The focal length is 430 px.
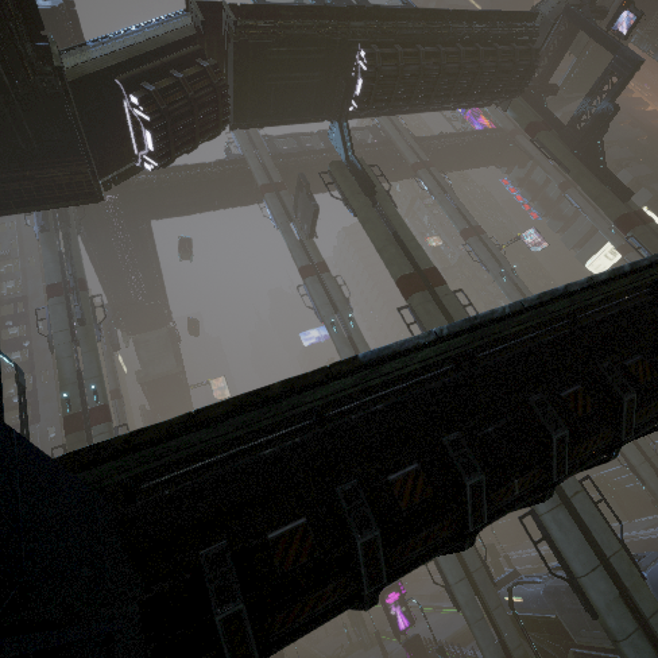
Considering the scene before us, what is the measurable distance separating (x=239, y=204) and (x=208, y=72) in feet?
85.0

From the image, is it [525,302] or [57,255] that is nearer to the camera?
[525,302]

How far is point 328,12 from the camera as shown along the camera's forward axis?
18400mm

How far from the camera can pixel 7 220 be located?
172ft

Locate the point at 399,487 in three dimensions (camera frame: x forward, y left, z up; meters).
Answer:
(4.70, -0.76, -1.65)

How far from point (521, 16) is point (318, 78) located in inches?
502

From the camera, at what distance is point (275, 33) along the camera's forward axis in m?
17.8

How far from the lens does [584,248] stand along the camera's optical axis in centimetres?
5292

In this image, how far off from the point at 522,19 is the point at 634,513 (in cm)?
4757

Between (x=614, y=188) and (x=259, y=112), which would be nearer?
(x=259, y=112)

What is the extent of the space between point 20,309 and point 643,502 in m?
67.4

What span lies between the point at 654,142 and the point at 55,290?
6549 cm

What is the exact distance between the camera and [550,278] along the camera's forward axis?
75676 millimetres

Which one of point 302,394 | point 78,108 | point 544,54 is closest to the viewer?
point 302,394

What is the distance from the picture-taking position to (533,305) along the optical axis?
535 cm

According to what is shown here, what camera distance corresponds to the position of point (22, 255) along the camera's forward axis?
166ft

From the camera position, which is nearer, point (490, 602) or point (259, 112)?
point (259, 112)

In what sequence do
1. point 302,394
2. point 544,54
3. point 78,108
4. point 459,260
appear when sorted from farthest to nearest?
point 459,260, point 544,54, point 78,108, point 302,394

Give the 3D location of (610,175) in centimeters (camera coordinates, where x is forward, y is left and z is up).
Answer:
(2534, -1752, 958)

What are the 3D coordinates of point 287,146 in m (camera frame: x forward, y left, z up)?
(43.86, 4.22, 19.30)

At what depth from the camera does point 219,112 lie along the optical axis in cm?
1776

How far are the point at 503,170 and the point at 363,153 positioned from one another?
28838 millimetres

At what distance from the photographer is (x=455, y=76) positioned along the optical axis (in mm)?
21800
